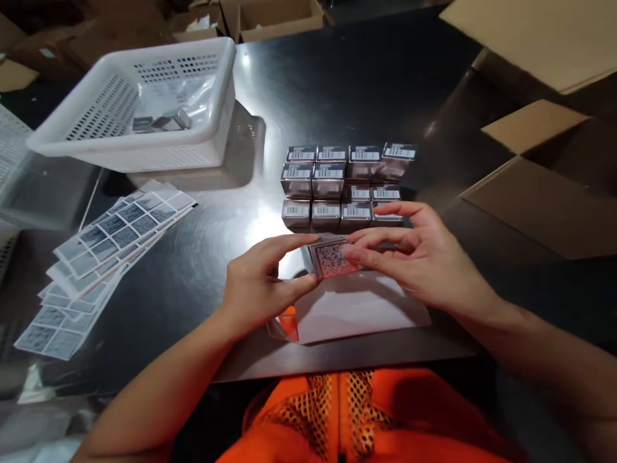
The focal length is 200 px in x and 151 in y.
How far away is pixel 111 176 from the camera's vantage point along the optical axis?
1.423ft

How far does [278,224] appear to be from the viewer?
35.1 centimetres

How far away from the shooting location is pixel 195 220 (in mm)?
356

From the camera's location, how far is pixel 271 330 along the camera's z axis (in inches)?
9.75

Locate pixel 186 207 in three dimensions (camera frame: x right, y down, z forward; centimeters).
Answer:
(-22.7, -5.9, 36.2)

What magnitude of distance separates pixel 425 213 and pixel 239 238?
26.8 centimetres

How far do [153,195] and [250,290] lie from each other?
368mm

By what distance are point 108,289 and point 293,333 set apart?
1.035ft

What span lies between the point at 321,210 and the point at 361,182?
8.6 cm

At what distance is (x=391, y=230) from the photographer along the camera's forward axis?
0.197 metres

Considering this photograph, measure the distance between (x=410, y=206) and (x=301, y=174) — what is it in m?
0.144

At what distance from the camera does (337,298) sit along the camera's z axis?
0.238 metres

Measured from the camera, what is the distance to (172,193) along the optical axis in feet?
1.253

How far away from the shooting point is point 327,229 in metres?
0.343

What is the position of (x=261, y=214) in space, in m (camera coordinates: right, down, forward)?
(-0.085, -0.041, 0.360)

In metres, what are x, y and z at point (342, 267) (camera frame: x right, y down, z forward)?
(0.032, 0.044, 0.195)

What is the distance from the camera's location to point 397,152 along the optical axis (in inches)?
10.42
